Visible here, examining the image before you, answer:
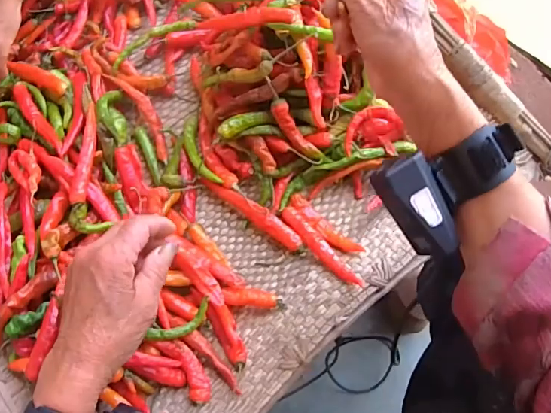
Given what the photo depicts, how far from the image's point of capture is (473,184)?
0.893ft

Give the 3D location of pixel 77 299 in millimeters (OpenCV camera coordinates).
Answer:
(-135, 60, 288)

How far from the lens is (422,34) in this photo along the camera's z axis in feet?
0.876

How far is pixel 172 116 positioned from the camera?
0.484 m

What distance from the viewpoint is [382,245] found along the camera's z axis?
1.458ft

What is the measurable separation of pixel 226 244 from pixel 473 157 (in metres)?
0.256

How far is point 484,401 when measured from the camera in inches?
13.03

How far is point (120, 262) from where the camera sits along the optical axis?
0.296 m

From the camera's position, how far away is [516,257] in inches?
10.36

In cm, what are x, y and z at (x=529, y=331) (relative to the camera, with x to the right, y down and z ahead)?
(16.2, 8.0, 25.8)

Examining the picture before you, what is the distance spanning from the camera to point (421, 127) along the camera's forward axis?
11.19 inches

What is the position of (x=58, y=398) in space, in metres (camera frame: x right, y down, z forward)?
(-0.142, 0.119, 0.254)

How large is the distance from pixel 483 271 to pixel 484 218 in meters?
0.035

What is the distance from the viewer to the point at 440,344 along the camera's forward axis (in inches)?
14.76
